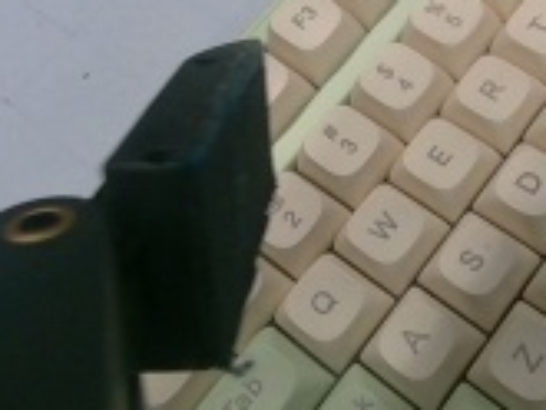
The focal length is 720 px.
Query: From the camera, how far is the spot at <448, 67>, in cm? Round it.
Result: In this image, the depth of the spot at <448, 67> is roughly 15 centimeters.
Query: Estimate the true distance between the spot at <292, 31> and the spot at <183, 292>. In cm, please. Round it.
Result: The straight-line distance between the spot at <292, 31> and the spot at <183, 292> is 9 centimeters.
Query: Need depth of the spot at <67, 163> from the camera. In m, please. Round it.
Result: The spot at <67, 163> has a depth from the camera of 0.23 meters.
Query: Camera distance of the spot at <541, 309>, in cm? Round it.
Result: From the viewpoint of this photo, the spot at <541, 309> is 13 centimeters away.
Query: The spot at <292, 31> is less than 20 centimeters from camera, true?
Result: yes
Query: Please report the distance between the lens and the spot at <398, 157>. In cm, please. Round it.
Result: From where the picture was taken, the spot at <398, 157> is about 15 centimeters away.
